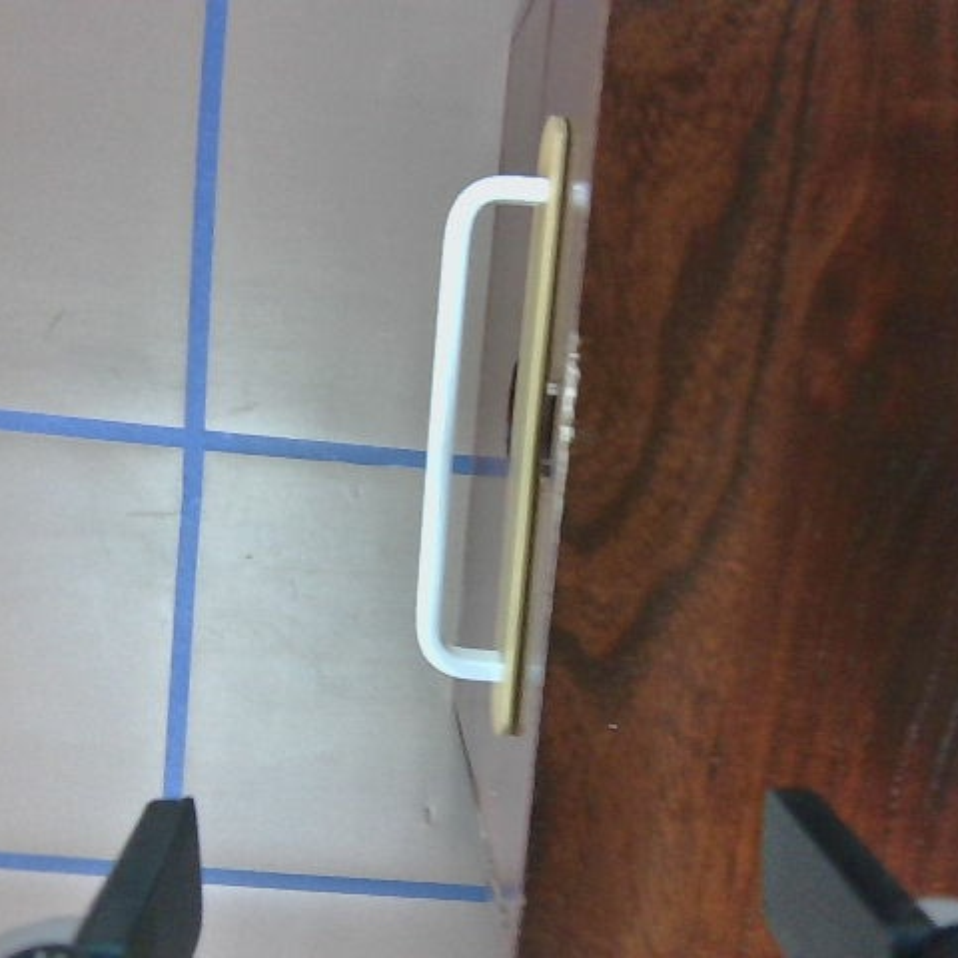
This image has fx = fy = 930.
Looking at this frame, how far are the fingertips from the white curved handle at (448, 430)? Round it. 17 centimetres.
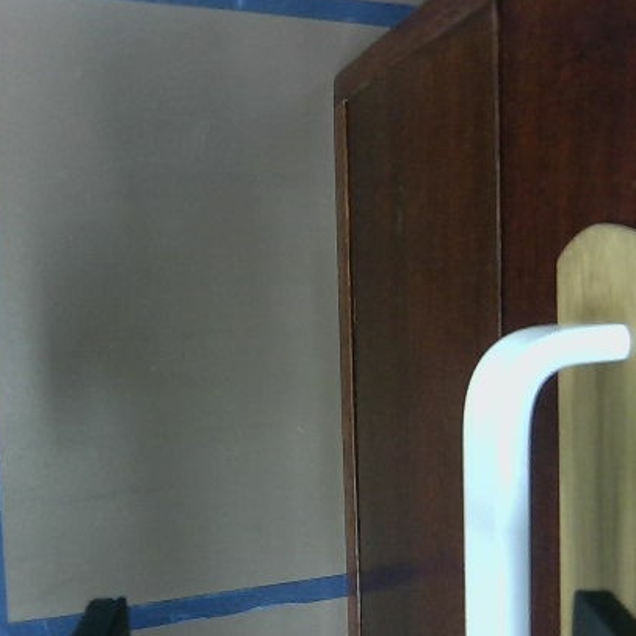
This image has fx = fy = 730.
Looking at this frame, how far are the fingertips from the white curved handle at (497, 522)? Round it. 4 centimetres.
